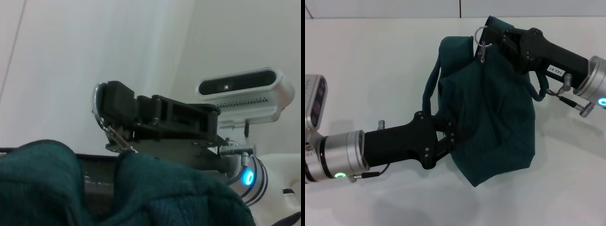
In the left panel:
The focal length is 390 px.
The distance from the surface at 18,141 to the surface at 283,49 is 43.4 inches.
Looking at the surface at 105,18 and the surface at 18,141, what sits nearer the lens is the surface at 18,141.
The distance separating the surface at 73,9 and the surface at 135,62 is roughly 15.2 inches.
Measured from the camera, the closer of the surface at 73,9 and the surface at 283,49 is the surface at 73,9.
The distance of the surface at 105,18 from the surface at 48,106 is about 9.8 inches.
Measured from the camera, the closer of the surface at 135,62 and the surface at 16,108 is the surface at 16,108.
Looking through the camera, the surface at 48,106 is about 29.1 inches away.
